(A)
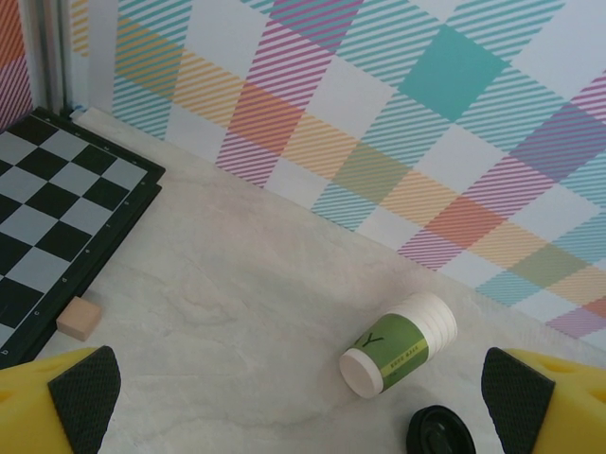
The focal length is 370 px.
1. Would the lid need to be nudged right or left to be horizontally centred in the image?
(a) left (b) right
a
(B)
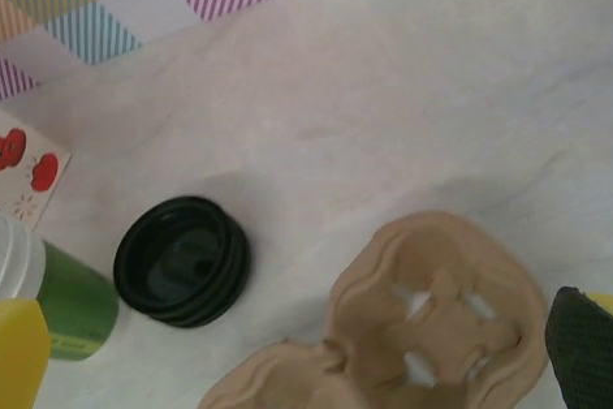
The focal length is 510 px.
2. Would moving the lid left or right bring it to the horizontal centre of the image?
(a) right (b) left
a
